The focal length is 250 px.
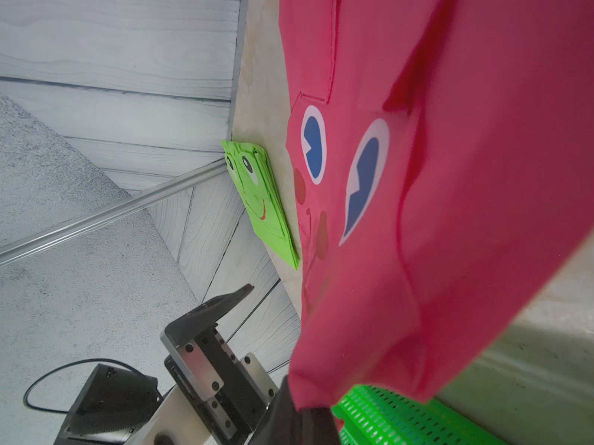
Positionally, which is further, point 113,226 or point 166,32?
point 113,226

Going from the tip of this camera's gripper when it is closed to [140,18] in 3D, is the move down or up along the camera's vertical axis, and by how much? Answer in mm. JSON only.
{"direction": "up", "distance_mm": 254}

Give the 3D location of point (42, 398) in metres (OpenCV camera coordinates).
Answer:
(-0.568, 0.368, 0.553)

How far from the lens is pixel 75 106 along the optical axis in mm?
374

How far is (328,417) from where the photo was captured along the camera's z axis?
67 mm

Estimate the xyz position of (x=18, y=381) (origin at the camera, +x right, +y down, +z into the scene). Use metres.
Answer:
(-0.600, 0.319, 0.534)

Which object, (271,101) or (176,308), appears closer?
(271,101)

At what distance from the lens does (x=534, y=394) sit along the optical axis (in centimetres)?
15.8

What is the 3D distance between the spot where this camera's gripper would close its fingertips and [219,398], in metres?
0.153

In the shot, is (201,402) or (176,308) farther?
(176,308)

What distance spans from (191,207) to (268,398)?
56.1cm

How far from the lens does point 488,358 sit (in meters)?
0.181

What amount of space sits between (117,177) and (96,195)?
6.2cm

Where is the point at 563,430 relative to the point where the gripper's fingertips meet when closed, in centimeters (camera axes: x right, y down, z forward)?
(16.9, 7.0, 5.7)

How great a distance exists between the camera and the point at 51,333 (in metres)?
0.564

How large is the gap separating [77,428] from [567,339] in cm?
33.5

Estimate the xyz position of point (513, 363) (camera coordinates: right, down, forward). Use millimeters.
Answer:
(148, 90, 163)

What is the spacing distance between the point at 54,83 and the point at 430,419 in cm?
56.1

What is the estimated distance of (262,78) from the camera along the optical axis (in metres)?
0.310

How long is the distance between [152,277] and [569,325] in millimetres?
744

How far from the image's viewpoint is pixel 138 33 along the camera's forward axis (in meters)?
0.290

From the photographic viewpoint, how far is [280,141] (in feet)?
1.106

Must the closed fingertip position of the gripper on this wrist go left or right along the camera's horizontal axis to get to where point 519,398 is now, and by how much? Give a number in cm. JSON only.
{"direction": "right", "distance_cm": 15.8}

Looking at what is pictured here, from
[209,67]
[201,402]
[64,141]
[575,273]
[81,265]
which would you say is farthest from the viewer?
[81,265]

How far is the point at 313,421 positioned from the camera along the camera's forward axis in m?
0.065

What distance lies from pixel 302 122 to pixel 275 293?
2.045ft

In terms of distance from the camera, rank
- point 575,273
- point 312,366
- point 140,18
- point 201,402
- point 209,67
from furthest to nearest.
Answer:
point 209,67
point 140,18
point 201,402
point 575,273
point 312,366
